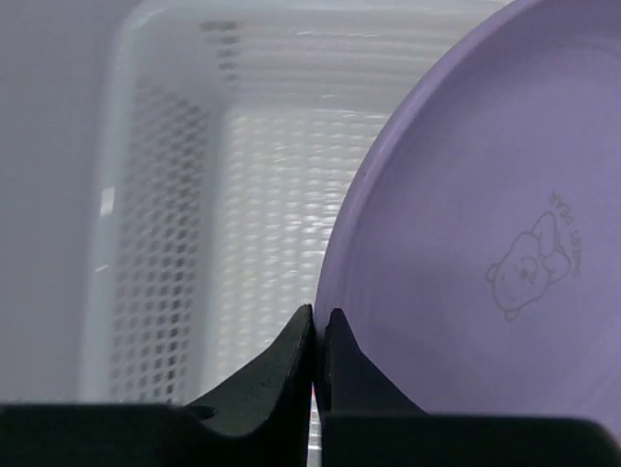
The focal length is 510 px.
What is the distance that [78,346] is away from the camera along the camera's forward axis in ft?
1.045

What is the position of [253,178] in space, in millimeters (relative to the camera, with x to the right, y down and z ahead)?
(-44, -43, 411)

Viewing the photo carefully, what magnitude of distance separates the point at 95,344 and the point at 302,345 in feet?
0.811

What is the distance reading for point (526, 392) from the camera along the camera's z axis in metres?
0.197

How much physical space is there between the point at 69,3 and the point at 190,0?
0.069 meters

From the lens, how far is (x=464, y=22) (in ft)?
0.993

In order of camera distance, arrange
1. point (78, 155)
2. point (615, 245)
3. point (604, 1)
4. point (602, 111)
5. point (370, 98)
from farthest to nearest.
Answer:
1. point (370, 98)
2. point (78, 155)
3. point (615, 245)
4. point (602, 111)
5. point (604, 1)

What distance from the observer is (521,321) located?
18.7 cm

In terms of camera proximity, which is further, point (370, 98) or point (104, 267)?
point (370, 98)

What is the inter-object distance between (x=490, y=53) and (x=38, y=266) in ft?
0.846

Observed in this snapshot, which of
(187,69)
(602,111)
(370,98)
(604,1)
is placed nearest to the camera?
(604,1)

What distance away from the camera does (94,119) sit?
0.323 m

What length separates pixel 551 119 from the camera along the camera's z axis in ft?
0.532

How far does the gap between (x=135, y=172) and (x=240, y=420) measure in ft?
0.961

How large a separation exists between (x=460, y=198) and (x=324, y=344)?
0.243ft

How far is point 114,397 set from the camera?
32.7 centimetres

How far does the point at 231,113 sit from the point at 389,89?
5.01 inches

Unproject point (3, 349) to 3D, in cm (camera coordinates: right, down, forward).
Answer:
(-15.9, 6.0, 26.9)

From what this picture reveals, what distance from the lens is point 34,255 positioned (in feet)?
0.933

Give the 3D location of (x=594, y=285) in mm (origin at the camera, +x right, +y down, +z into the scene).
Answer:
(114, 21, 195)

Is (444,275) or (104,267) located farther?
(104,267)

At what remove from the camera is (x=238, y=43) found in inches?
13.68

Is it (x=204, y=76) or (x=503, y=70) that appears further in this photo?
(x=204, y=76)
